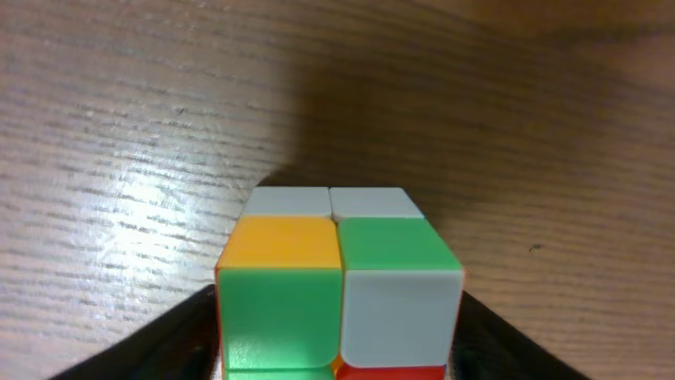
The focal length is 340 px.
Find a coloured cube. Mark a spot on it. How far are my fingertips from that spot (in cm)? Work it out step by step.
Where the fingertips would meet: at (333, 314), depth ≈ 9.5 cm
Coloured cube: at (404, 272), depth ≈ 6.7 cm
Ahead = object depth - fingertip depth = 6.7 - 9.5 = -2.8 cm
Right of the fingertips ≈ 1.4 cm
Down from the fingertips ≈ -1.8 cm
Distance = sqrt(ahead^2 + right^2 + down^2) = sqrt((-2.8)^2 + 1.4^2 + (-1.8)^2) = 3.6 cm
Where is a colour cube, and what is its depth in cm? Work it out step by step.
Pixel: (341, 272)
Edge pixels: (216, 283), (462, 283)
Apparent span = 462 - 216 = 246 px
Physical span ≈ 4.8 cm
Distance = focal length * physical span / apparent span = 340 * 4.8 / 246 = 6.6 cm
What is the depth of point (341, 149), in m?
0.110
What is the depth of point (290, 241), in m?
0.075
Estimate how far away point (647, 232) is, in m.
0.128
